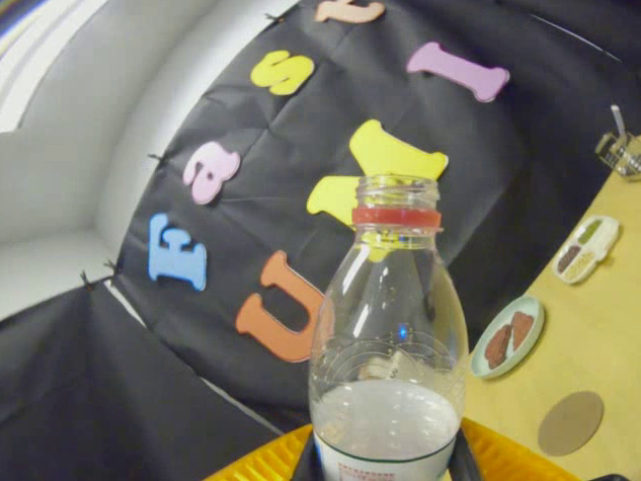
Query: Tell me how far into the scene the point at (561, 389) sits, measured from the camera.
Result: Approximately 307 mm.
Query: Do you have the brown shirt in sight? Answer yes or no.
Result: No.
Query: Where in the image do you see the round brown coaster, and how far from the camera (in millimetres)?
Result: (570, 422), 237 mm
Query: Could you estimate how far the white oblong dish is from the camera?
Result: Approximately 486 mm.
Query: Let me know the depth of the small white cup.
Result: Small white cup not visible.
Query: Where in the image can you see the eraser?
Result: Not in the image.
